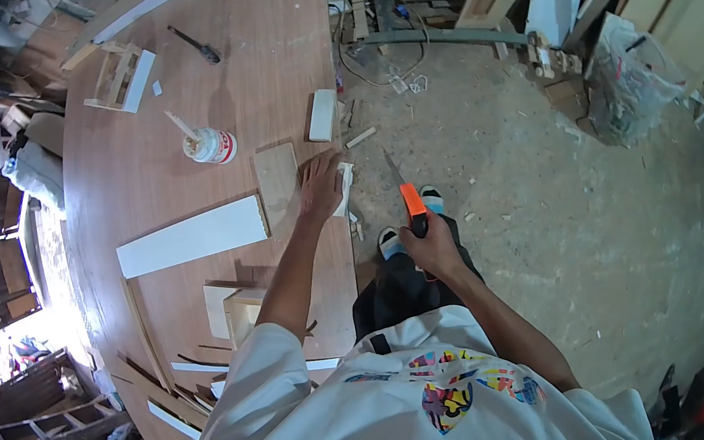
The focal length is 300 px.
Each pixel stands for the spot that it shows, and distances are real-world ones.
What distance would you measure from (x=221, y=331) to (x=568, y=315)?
1842 millimetres

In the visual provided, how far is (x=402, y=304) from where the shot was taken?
1.754 feet

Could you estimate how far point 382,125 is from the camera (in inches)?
55.04

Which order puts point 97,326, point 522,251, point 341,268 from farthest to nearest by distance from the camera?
point 522,251
point 97,326
point 341,268

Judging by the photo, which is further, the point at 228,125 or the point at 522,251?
the point at 522,251

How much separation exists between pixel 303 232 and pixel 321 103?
30.4 centimetres

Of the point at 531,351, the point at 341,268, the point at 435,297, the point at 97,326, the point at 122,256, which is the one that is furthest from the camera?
the point at 97,326

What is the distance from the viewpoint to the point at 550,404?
0.213m

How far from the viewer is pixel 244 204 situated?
0.689 metres

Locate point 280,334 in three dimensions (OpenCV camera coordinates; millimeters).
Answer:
(-90, 142, 349)

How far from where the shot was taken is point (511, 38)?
1.176 m

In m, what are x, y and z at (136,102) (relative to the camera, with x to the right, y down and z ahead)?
(-0.698, -0.380, 0.728)

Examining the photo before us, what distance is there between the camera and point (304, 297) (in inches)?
18.30

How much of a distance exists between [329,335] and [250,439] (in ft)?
1.791

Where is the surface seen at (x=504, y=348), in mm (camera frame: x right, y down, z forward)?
(216, 183, 359)

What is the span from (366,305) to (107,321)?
1096mm

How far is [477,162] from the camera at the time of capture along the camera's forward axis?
1364 millimetres

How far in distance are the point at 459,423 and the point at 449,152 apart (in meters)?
1.309

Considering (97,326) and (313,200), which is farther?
(97,326)

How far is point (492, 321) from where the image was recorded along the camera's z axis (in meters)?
0.371

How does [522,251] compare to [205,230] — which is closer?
[205,230]

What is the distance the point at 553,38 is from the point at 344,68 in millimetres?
1122

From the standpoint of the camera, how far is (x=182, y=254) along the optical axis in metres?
0.736
